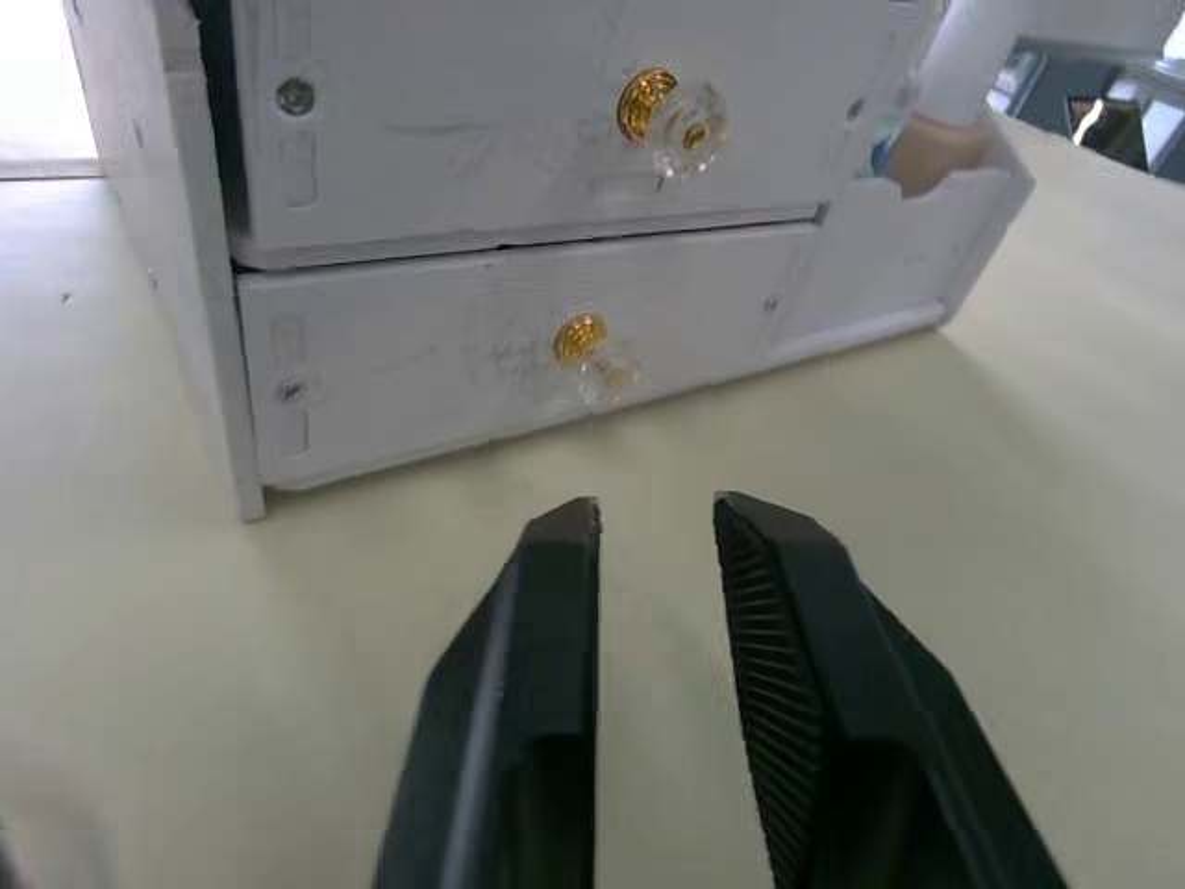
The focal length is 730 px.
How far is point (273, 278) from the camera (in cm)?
12.2
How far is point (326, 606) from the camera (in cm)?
15.0
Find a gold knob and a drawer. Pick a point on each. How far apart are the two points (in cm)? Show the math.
Gold knob: at (582, 334), depth ≈ 17.3 cm
Drawer: at (380, 362), depth ≈ 14.5 cm
Difference in the image plane ≈ 4.1 cm
Depth difference = 17.3 - 14.5 = 2.8 cm
Total distance = √(difference in the image plane² + depth difference²) = √(4.1² + 2.8²) = 5.0 cm
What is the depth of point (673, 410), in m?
0.223
